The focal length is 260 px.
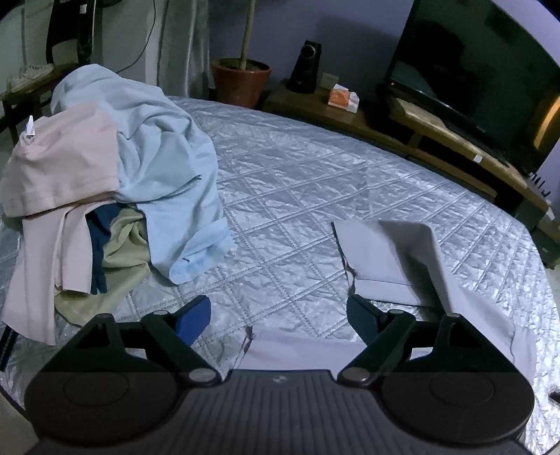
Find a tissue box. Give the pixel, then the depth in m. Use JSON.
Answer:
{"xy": [342, 97], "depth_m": 0.963}

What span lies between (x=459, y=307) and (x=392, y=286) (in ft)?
0.38

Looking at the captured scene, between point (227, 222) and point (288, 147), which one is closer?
point (227, 222)

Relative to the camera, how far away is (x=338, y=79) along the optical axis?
112.8cm

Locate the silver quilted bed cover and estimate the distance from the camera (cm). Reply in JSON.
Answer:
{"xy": [297, 195], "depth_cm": 38.5}

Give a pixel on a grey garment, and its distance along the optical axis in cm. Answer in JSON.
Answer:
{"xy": [385, 252], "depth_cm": 34.9}

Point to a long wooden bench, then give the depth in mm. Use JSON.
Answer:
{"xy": [437, 132], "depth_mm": 824}

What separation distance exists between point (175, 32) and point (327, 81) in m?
0.77

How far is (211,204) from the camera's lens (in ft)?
1.03

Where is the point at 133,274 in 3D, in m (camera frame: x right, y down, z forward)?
(-0.148, 0.035, 0.242)

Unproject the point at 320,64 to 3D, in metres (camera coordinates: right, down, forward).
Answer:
(0.215, -0.879, 1.090)

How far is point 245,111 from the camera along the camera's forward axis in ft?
1.74

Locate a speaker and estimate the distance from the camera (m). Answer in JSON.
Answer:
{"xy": [304, 67], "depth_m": 0.944}

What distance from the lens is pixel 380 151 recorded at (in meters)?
0.53

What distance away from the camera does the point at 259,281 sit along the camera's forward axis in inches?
11.24

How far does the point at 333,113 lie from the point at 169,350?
41.69 inches

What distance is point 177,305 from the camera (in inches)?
9.81

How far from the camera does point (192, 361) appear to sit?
6.8 centimetres

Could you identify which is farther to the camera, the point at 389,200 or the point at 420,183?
the point at 420,183

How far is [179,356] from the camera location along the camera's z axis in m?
0.07

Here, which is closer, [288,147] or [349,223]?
[349,223]

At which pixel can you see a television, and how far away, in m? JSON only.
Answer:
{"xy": [472, 70], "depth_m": 0.690}

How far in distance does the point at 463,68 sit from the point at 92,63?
1551 mm
